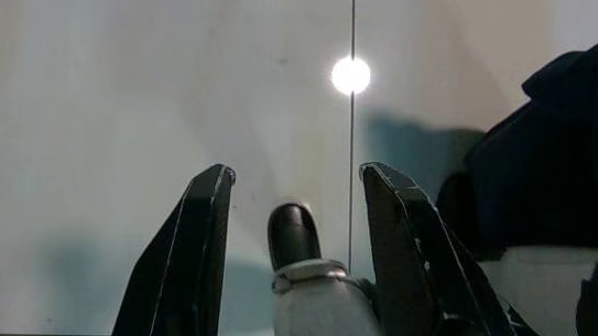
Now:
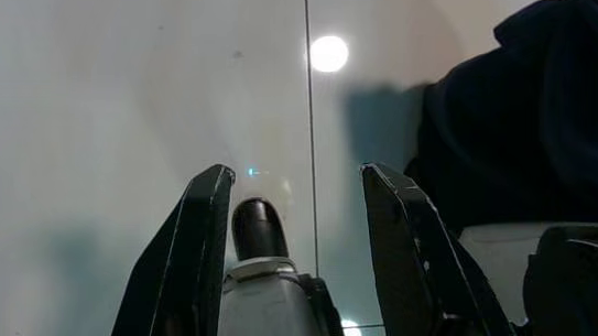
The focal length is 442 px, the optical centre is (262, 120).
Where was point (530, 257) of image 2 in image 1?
[583, 282]
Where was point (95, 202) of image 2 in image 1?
[135, 198]
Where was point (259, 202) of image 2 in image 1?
[295, 206]
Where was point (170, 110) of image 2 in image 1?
[214, 114]
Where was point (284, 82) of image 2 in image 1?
[327, 93]
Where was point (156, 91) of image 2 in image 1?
[202, 95]
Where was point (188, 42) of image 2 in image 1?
[236, 49]
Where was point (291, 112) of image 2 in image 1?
[332, 124]
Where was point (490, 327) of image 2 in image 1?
on the gripper
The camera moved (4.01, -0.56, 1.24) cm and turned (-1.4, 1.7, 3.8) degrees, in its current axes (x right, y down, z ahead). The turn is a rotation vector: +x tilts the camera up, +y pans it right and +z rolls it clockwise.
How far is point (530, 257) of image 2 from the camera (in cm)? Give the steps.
Same point in image 1: (583, 282)
Lens distortion: too large to triangulate
Depth by eye ≈ 31.7 cm
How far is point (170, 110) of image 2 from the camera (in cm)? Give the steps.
Same point in image 1: (214, 114)
Lens distortion: small
Corrected for the turn = (214, 114) rotated by (1.4, -1.7, -3.8) degrees = (200, 107)
Parallax in x = 200 - 170 = 30 px
Pixels from centre = 200 - 262 = -62 px
Depth = (focal length × move right - pixels from centre × move ahead) / parallax = (442 × 4.01 - (-62) × 1.24) / 30 = (1772.42 - (-76.88)) / 30 = 1849.3 / 30 = 61.6 cm
